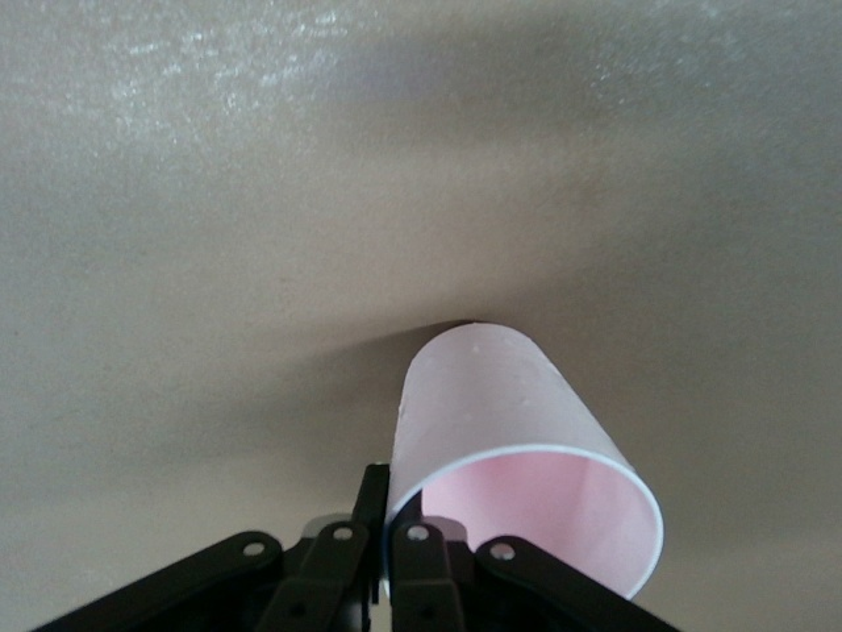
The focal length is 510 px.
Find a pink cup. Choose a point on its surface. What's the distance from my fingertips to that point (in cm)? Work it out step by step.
Where the fingertips would meet: at (393, 514), depth: about 16.4 cm
Pink cup: at (478, 473), depth: about 20.3 cm
Ahead = object depth - fingertip depth = 20.3 - 16.4 = 3.9 cm
Right of the fingertips: about 3.1 cm
Down from the fingertips: about -0.2 cm
Distance = sqrt(ahead^2 + right^2 + down^2) = sqrt(3.9^2 + 3.1^2 + (-0.2)^2) = 5.0 cm
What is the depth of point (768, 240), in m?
0.184
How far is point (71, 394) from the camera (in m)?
0.208
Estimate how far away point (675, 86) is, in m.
0.162
